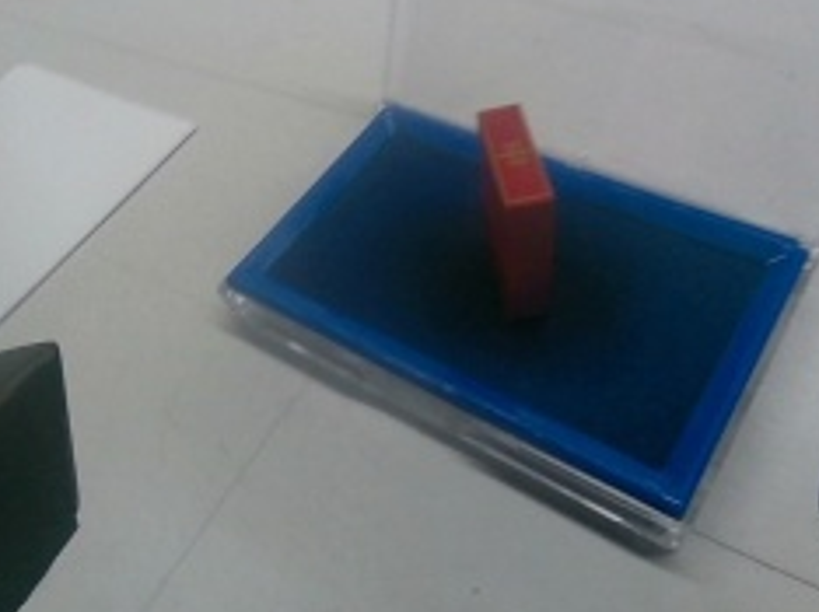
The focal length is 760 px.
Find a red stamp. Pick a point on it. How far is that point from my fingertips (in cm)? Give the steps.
Where the fingertips would meet: at (436, 365), depth ≈ 11.2 cm
Red stamp: at (516, 211), depth ≈ 16.4 cm
Forward = object depth - fingertip depth = 16.4 - 11.2 = 5.2 cm
Right of the fingertips ≈ 2.1 cm
Down from the fingertips ≈ -3.0 cm
Distance = √(forward² + right² + down²) = √(5.2² + 2.1² + (-3.0)²) = 6.4 cm
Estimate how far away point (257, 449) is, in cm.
20.5
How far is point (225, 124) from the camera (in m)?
0.284
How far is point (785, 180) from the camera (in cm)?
21.6
